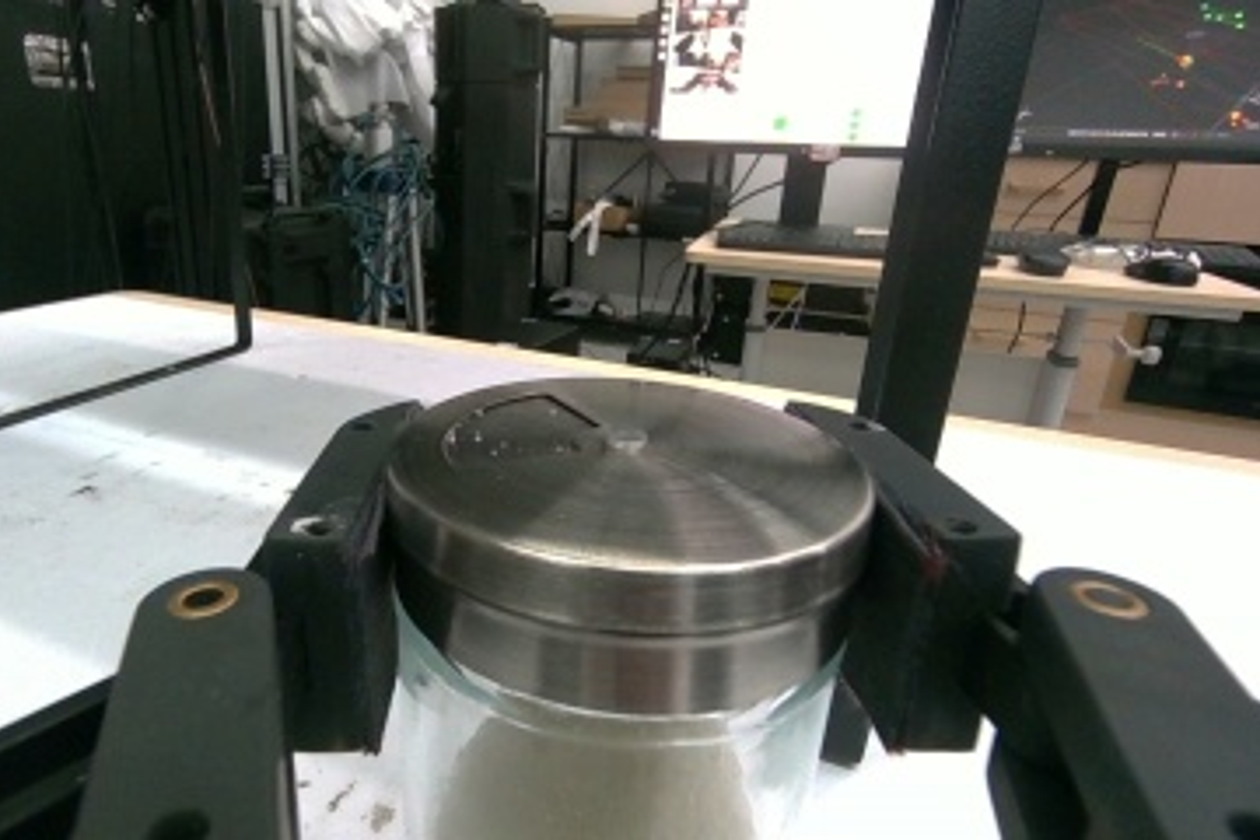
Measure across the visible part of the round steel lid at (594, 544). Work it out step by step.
Physical size ≈ 4.6 cm
Opposite edges: (393, 544), (862, 544)
Size in the image = 862 - 393 = 469 px
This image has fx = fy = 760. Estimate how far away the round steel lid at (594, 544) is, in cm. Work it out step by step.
Depth = focal length * physical size / size in the image = 760 * 4.6 / 469 = 7.5 cm
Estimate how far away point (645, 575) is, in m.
0.064
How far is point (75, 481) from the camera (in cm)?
29.1
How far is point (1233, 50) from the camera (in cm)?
117.3
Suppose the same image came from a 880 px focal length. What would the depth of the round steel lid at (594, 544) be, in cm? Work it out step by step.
Depth = focal length * physical size / size in the image = 880 * 4.6 / 469 = 8.6 cm
